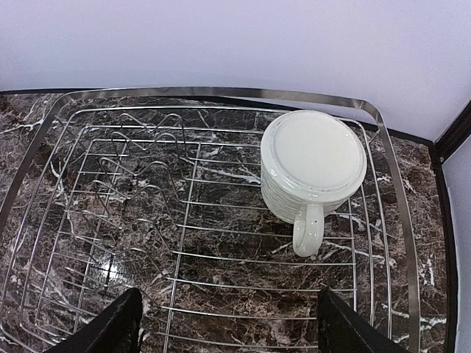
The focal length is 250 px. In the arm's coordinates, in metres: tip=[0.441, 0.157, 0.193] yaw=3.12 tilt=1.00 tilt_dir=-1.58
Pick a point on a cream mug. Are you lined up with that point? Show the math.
Cream mug: at (313, 154)
Where the gripper would land if lowered straight down: (233, 312)
Error right in the picture: about 0.072 m
Error up in the picture: about 0.124 m
Picture right, in the arm's axes = (cos(yaw), sin(yaw)) = (cos(3.12), sin(3.12)) = (-1.000, 0.022)
Picture up, in the arm's axes = (-sin(yaw), cos(yaw)) = (-0.022, -1.000)
Move = error right * picture right + error up * picture up = 0.072 * (-1.000, 0.022) + 0.124 * (-0.022, -1.000) = (-0.075, -0.122) m
Goal = tip + move = (0.441, 0.157) + (-0.075, -0.122) = (0.366, 0.035) m
Length of the move = sqrt((-0.075)^2 + (-0.122)^2) = 0.143 m
Lined up (within 0.02 m)? 0.143 >= 0.02, so no
